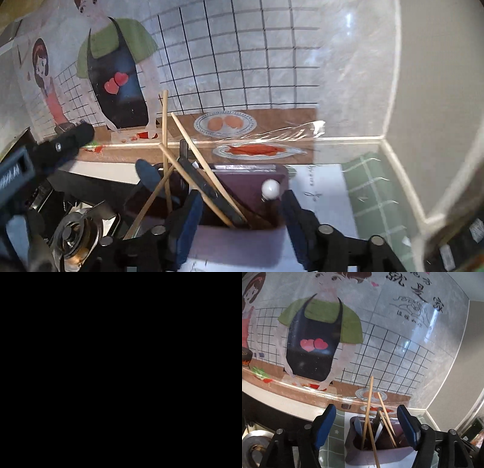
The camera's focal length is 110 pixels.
**Question:** how far between the utensil holder seen at 392,455 and pixel 324,398
**Answer:** 27.3 cm

**Question:** how far between pixel 284,400 and pixel 318,350
**Answer:** 23.1 cm

**Question:** how far between pixel 395,393 and pixel 425,295
**Answer:** 36.5 cm

**Question:** how far between pixel 382,337 and pixel 329,440
**Answer:** 32.0 cm

**Question:** Under 10 cm from the camera, the utensil holder seen at 392,455? (Y/N)
**Answer:** N

**Question:** How far back from the lens is pixel 324,398?
**Answer:** 33.2 cm

